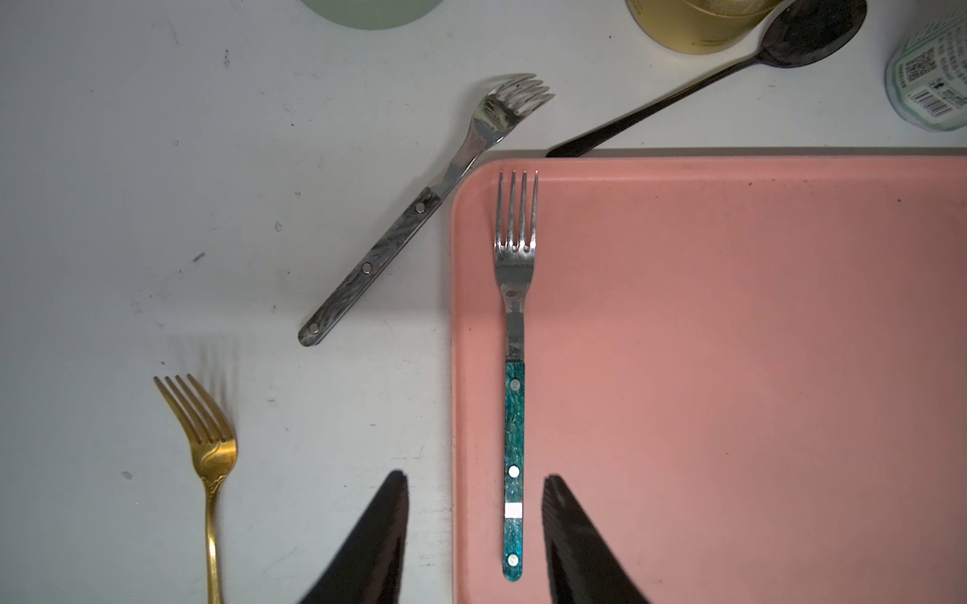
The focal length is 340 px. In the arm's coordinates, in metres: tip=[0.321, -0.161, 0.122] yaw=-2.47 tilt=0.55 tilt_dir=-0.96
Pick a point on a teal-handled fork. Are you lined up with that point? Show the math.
Teal-handled fork: at (514, 419)
Going straight down, the gripper lands at: (471, 399)
Gap right in the picture ≈ 0.025 m
Gap up in the picture ≈ -0.009 m
Picture right, in the arm's axes = (cos(yaw), sin(yaw)) = (cos(-2.47), sin(-2.47)) = (-0.783, -0.622)
Picture up, in the arm's axes = (-sin(yaw), cos(yaw)) = (0.622, -0.783)
Move = gap right * picture right + gap up * picture up = 0.025 * (-0.783, -0.622) + (-0.009) * (0.622, -0.783) = (-0.025, -0.009) m
Goal = tip + move = (0.321, -0.161) + (-0.025, -0.009) = (0.296, -0.170) m
Length of the move = sqrt((-0.025)^2 + (-0.009)^2) = 0.027 m
Lined up (within 0.02 m)? 0.027 >= 0.02, so no
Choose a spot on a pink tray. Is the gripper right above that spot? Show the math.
Pink tray: at (734, 366)
Going straight down, the gripper lands at: (471, 399)
Gap right in the picture ≈ 0.161 m
Gap up in the picture ≈ 0.018 m
Picture right, in the arm's axes = (cos(yaw), sin(yaw)) = (cos(-2.47), sin(-2.47)) = (-0.783, -0.622)
Picture up, in the arm's axes = (-sin(yaw), cos(yaw)) = (0.622, -0.783)
Move = gap right * picture right + gap up * picture up = 0.161 * (-0.783, -0.622) + 0.018 * (0.622, -0.783) = (-0.115, -0.114) m
Goal = tip + move = (0.321, -0.161) + (-0.115, -0.114) = (0.206, -0.275) m
Length of the move = sqrt((-0.115)^2 + (-0.114)^2) = 0.162 m
Lined up (within 0.02 m)? 0.162 >= 0.02, so no
